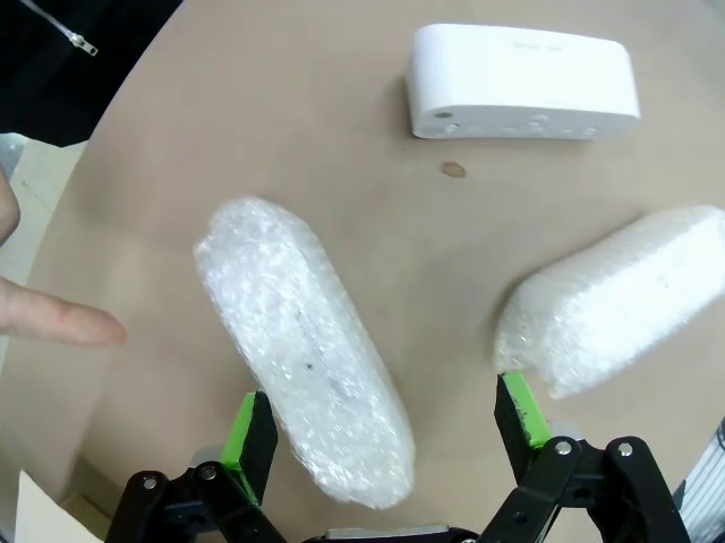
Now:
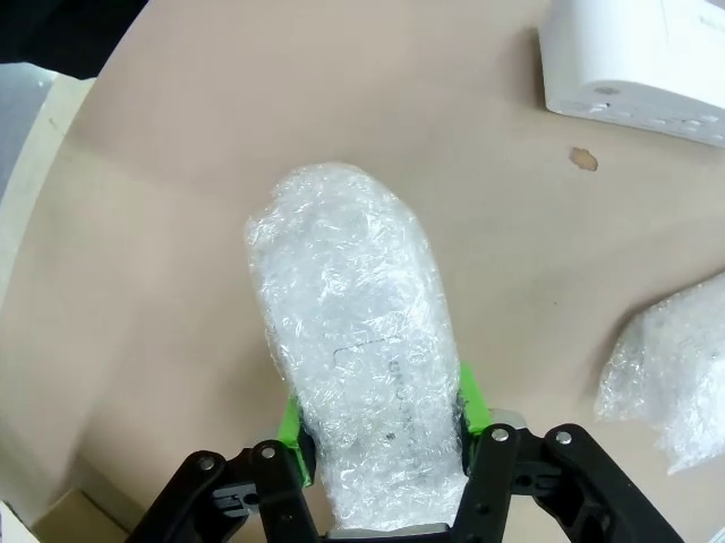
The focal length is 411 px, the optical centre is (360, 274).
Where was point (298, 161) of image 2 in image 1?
[241, 196]
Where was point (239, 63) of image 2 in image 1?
[195, 128]
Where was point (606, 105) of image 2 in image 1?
[456, 125]
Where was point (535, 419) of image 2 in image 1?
[447, 378]
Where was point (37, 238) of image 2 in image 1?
[43, 271]
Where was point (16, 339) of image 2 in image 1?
[23, 360]
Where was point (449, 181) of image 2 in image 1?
[350, 199]
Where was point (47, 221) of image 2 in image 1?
[51, 256]
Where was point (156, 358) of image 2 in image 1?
[144, 358]
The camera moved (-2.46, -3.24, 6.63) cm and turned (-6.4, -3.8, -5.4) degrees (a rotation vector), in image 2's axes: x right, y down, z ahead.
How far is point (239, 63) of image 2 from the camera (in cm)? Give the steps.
Match in image 1: (195, 128)
Lens distortion: too large to triangulate
Depth by eye ≈ 17.9 cm
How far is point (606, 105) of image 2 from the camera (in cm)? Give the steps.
Match in image 1: (456, 125)
Lens distortion: too large to triangulate
Depth by eye ≈ 13.7 cm
